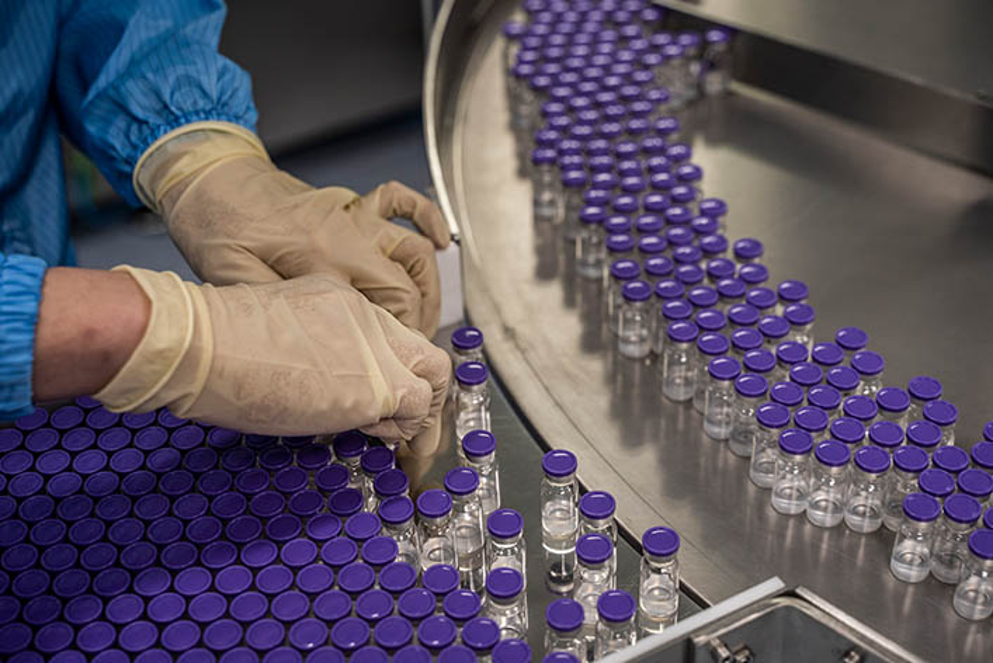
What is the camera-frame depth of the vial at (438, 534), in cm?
58.4
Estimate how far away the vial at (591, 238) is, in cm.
77.7
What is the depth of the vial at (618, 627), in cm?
53.5
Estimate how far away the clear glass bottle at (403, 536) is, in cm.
57.9
